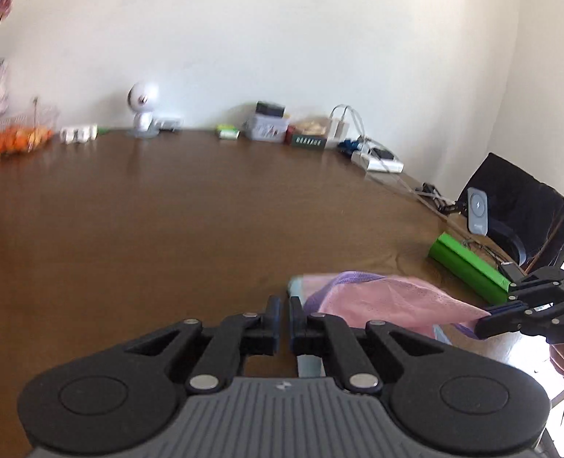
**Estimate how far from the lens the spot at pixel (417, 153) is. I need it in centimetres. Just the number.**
100.4

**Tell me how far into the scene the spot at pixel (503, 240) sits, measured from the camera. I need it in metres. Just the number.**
0.664

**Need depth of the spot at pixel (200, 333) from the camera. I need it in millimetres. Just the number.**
86

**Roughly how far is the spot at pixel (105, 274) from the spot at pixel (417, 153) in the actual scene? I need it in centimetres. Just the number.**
112.8

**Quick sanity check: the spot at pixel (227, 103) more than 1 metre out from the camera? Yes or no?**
no

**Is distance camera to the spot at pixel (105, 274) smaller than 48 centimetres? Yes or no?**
yes

